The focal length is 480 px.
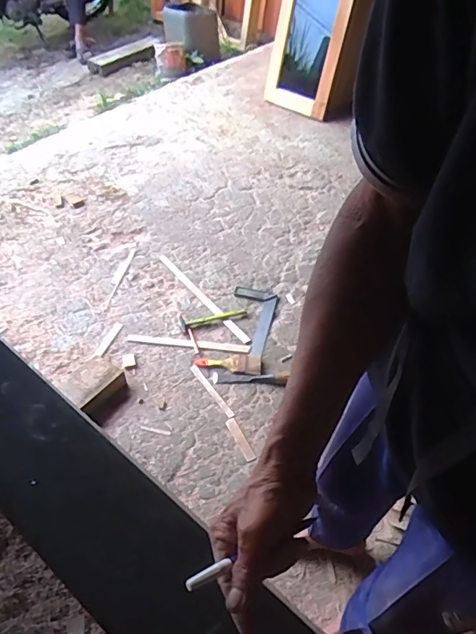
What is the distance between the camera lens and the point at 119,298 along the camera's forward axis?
176.4 cm

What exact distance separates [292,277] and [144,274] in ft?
1.805

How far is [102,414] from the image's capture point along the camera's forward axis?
140.7cm

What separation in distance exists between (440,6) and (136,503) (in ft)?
1.615

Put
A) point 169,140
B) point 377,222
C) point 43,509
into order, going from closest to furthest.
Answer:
point 377,222 → point 43,509 → point 169,140

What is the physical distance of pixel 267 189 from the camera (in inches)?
88.39

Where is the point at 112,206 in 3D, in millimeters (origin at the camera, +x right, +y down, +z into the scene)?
(-520, -449, 2157)

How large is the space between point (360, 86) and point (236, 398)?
120.4cm

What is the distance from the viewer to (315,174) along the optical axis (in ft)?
7.681

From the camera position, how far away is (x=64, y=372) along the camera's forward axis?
1521 millimetres

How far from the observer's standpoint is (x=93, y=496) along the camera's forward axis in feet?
1.713

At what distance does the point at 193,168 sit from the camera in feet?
7.768

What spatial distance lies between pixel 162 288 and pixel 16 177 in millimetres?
962

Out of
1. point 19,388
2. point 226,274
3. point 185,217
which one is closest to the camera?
point 19,388

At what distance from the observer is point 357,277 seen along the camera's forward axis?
1.329ft

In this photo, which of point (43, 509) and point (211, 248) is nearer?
point (43, 509)

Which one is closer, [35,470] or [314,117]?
[35,470]

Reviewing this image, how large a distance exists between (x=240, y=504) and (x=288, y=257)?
1594 millimetres

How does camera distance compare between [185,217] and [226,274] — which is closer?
[226,274]

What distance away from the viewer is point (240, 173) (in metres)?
2.348

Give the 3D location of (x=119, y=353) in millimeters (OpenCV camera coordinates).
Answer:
(-378, 128, 1579)

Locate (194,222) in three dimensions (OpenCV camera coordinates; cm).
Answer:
(-17.2, -37.2, 207.9)

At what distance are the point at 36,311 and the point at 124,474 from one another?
130.1 cm
